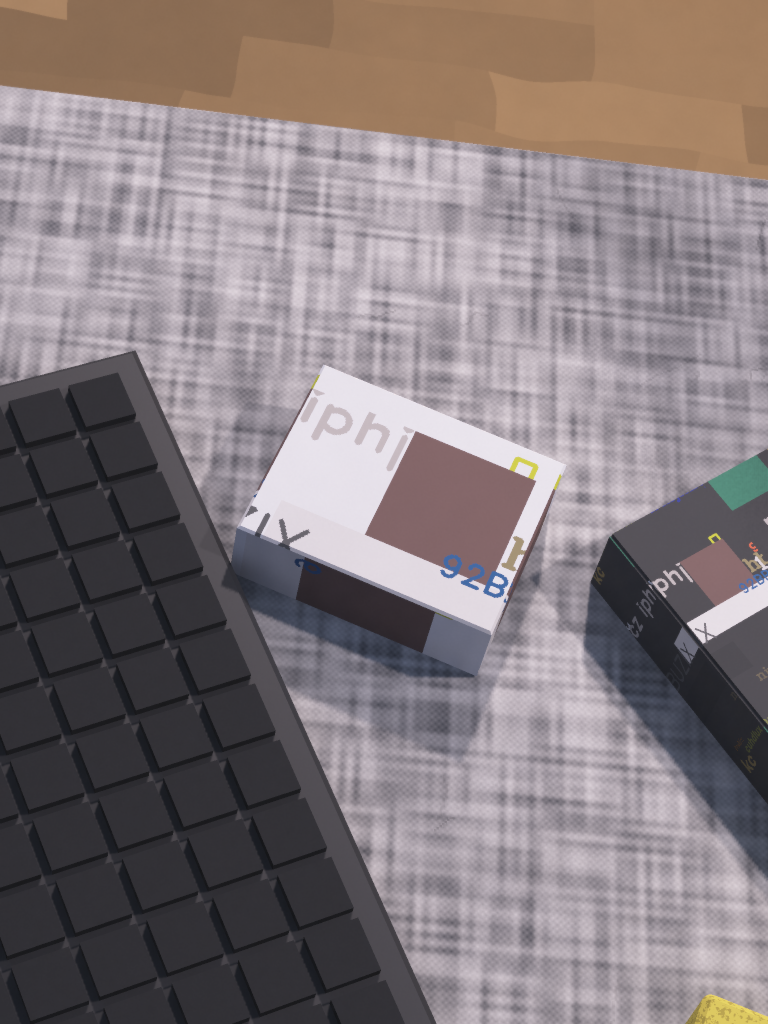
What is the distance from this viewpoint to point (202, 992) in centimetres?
63.3

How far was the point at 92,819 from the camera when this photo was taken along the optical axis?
0.655 metres

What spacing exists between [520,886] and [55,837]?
133mm

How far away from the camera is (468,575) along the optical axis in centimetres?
70.2

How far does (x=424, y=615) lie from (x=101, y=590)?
94 millimetres

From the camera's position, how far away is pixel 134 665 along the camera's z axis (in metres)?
0.681

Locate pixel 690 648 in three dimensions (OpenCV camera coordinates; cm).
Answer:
(9.0, 4.0, 70.4)

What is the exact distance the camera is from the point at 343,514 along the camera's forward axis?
707 millimetres

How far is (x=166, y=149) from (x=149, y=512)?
0.156 m

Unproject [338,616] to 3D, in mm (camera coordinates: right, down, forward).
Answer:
(-14, 31, 717)

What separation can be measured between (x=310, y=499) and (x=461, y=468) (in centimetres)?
4.8

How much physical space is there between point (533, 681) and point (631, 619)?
0.120 feet

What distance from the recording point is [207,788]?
66.4 cm

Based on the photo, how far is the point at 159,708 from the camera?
67.9 centimetres

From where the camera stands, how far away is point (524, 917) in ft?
2.216

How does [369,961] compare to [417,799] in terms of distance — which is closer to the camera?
[369,961]

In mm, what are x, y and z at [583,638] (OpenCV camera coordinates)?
(61, 38, 727)

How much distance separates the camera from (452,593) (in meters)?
0.698

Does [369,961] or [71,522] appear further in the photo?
[71,522]

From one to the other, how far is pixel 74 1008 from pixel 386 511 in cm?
17.4
